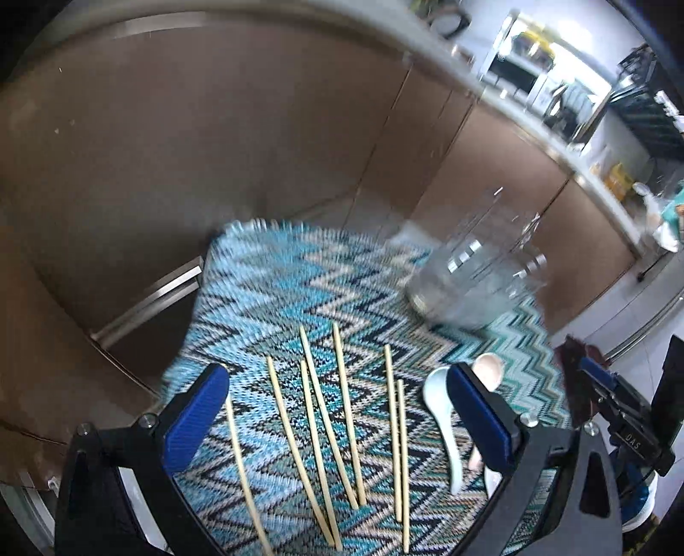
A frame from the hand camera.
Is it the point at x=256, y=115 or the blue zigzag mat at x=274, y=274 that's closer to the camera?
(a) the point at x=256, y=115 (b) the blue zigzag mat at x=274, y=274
(a) the point at x=256, y=115
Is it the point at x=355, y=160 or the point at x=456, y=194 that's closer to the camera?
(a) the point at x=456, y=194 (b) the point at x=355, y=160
(b) the point at x=355, y=160
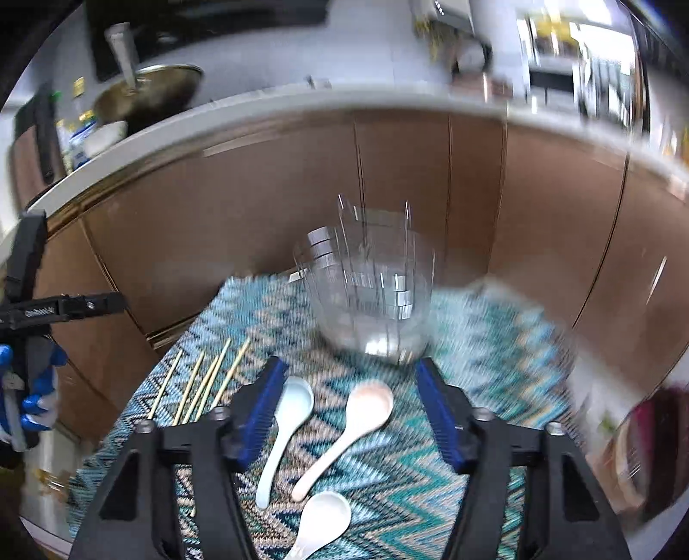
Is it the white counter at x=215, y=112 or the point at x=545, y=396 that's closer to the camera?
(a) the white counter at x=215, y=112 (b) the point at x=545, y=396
(b) the point at x=545, y=396
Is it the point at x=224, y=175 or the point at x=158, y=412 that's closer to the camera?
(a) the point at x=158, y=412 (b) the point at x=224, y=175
(a) the point at x=158, y=412
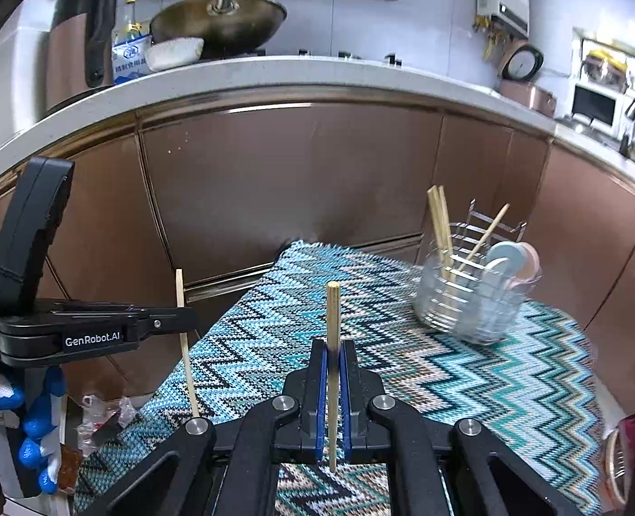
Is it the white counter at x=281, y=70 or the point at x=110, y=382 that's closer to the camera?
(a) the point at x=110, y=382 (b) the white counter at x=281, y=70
(b) the white counter at x=281, y=70
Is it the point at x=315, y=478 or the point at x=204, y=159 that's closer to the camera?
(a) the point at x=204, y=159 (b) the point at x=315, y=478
(b) the point at x=315, y=478
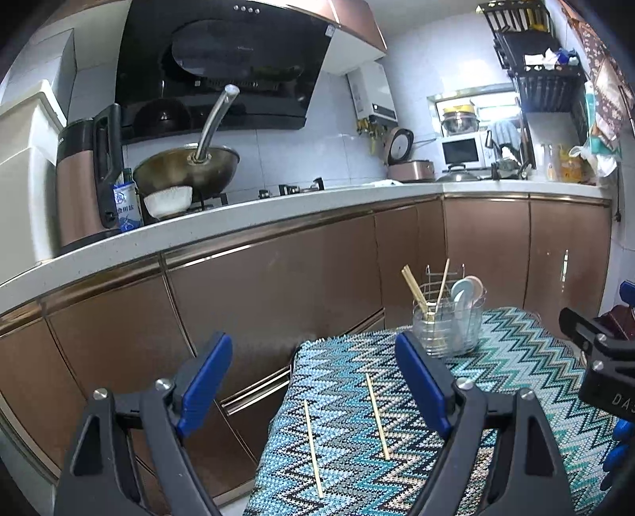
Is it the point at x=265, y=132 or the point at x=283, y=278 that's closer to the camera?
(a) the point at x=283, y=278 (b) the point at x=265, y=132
(a) the point at x=283, y=278
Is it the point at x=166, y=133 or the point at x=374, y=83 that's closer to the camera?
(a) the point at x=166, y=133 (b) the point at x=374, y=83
(a) the point at x=166, y=133
